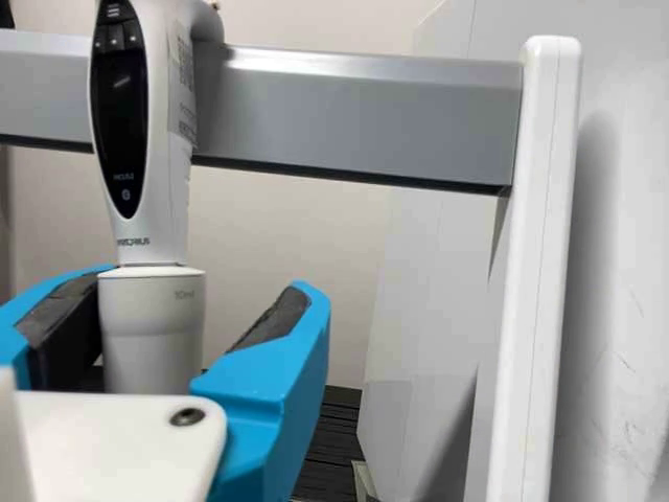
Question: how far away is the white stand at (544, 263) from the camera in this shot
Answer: Roughly 16.0 cm

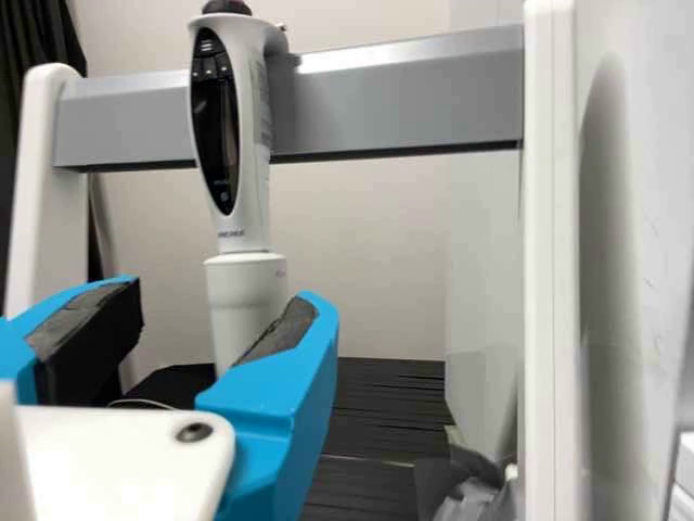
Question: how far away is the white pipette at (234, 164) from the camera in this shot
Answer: Roughly 21.2 cm

